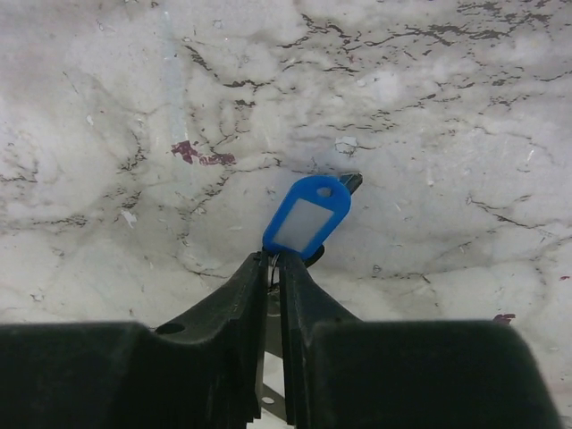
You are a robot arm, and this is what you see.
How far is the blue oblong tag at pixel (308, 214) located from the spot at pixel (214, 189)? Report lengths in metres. Approximately 0.041 metres.
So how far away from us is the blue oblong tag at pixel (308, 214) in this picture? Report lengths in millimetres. About 128 millimetres from the camera.
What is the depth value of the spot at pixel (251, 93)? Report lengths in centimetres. About 12.0 centimetres from the camera.
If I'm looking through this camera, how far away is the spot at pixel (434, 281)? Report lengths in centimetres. It's roughly 14.7 centimetres from the lens.
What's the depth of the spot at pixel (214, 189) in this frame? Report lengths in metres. It's 0.142 metres away.
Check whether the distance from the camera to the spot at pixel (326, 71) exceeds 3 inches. yep
